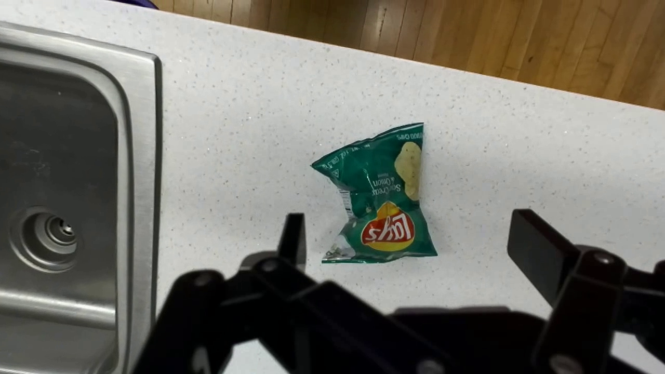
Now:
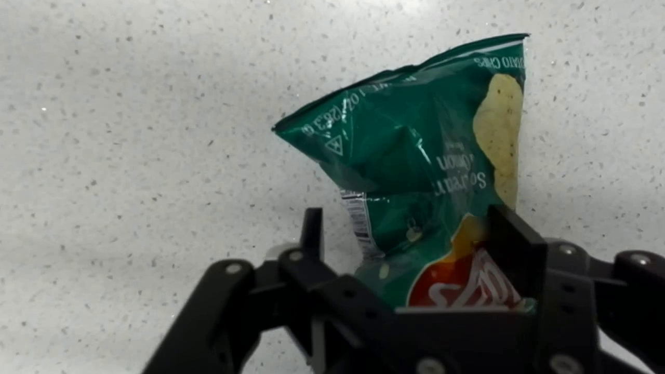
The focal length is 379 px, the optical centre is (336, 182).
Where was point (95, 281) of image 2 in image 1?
[224, 226]
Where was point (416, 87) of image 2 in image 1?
[369, 150]
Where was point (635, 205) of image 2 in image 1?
[485, 199]
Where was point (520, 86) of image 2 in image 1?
[419, 146]
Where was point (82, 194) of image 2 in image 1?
[221, 186]
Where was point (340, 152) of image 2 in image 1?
[337, 176]
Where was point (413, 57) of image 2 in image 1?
[374, 129]
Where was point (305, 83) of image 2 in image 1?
[324, 139]
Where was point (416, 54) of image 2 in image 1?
[375, 127]
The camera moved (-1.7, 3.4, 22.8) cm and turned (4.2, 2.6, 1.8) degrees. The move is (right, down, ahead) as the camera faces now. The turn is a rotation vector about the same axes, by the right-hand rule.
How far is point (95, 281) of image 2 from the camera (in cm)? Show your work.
Match in image 1: (224, 226)
Lens distortion: small
Without the rotation = (224, 226) rotated by (-4.2, -2.6, -1.8) degrees = (206, 259)
Shift in x = 206 - 95 = 111 px
Pixels from centre = 206 - 336 = -130 px
Depth = (focal length * move right - pixels from centre * move ahead) / shift = (379 * (-1.7) - (-130) * 22.8) / 111 = (-644.3 - (-2964)) / 111 = 2319.7 / 111 = 20.9 cm
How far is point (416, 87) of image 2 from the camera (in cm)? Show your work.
Match in image 1: (369, 150)
Lens distortion: small
Without the rotation = (369, 150) rotated by (-4.2, -2.6, -1.8) degrees = (351, 177)
Shift in y = 177 - 87 = 90 px
Pixels from centre = 177 - 182 = -5 px
Depth = (focal length * move down - pixels from centre * move ahead) / shift = (379 * 3.4 - (-5) * 22.8) / 90 = (1288.6 - (-114)) / 90 = 1402.6 / 90 = 15.6 cm
